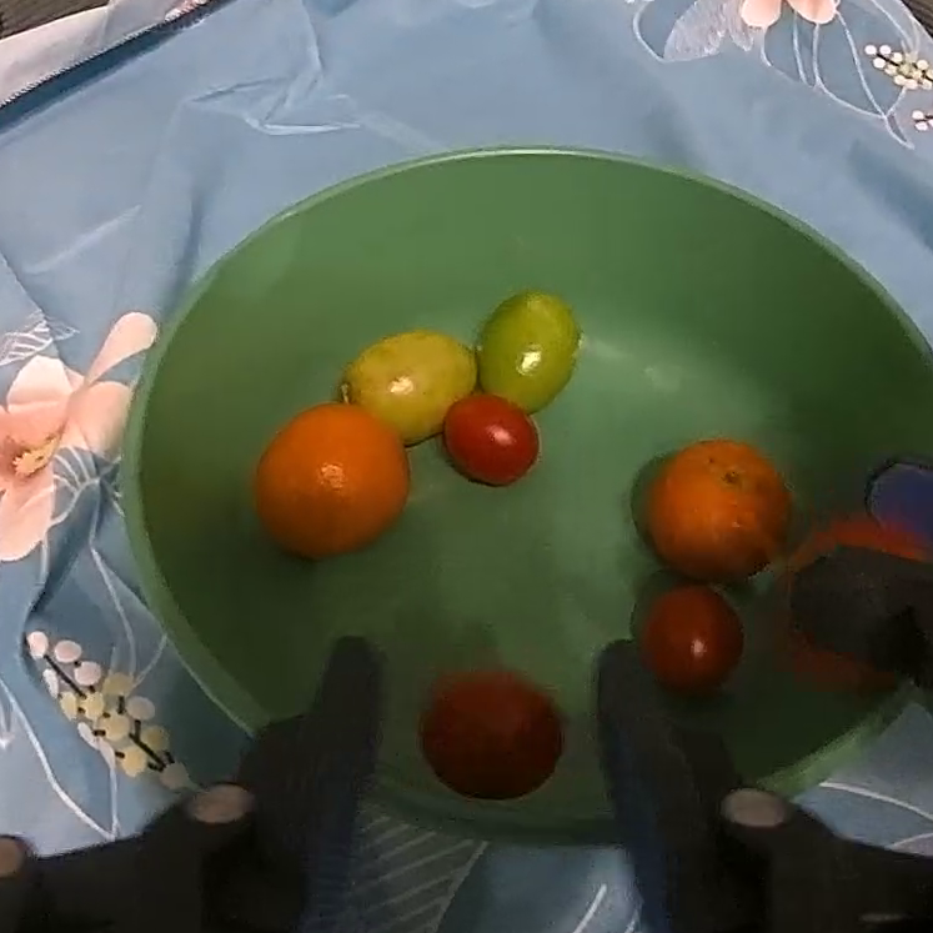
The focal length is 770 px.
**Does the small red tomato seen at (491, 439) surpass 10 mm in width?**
Yes

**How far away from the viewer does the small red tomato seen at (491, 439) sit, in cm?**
23.6 cm

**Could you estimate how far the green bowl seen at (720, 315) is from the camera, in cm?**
24.7 cm

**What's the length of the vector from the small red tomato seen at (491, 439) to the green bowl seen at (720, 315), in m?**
0.089 m

